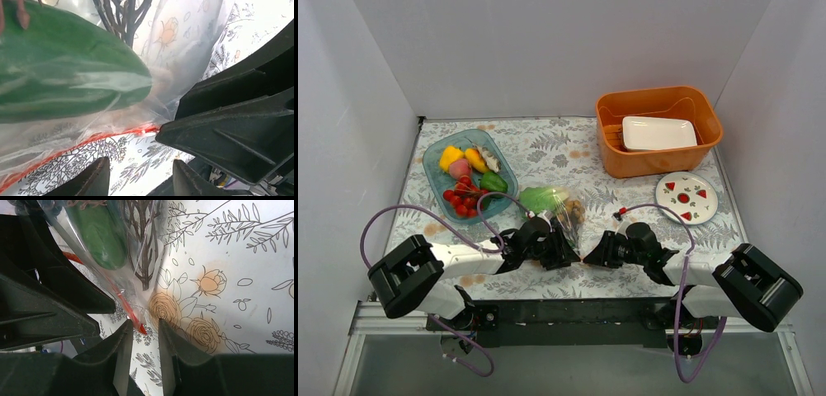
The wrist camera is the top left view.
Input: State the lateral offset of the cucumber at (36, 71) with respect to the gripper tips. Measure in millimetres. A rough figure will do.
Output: left 44 millimetres
